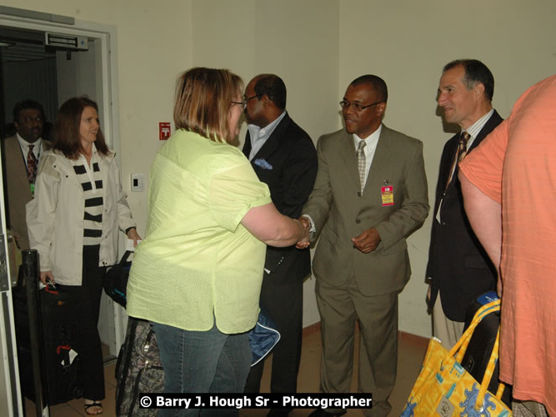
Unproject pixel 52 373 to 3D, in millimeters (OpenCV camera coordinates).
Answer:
(-1396, 1017, 2900)

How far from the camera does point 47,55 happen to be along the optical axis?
5301 mm

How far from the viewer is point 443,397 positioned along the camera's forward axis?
4.04ft

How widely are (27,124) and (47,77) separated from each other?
106 inches

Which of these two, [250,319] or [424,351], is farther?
[424,351]

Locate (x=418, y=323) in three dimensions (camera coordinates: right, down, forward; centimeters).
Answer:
(112, 91, 376)

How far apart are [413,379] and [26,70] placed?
5678 mm

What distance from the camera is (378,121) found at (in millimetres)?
2780

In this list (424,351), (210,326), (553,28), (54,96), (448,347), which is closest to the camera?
(210,326)

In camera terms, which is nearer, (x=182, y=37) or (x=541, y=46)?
(x=541, y=46)

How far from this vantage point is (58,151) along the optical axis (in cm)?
289

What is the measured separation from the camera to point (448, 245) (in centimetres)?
234

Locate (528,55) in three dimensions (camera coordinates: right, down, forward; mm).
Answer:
(1656, -1010, 3113)

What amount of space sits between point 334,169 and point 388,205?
14.8 inches

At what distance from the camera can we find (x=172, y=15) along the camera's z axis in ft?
12.1

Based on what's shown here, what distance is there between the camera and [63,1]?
3125 mm

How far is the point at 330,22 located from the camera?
3.90 metres

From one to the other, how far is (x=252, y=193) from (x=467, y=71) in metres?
1.54

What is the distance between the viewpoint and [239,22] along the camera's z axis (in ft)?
11.2

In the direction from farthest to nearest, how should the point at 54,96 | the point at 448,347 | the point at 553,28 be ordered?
the point at 54,96
the point at 553,28
the point at 448,347

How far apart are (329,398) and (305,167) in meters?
1.40

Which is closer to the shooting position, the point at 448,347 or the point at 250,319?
the point at 250,319

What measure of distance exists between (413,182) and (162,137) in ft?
6.59
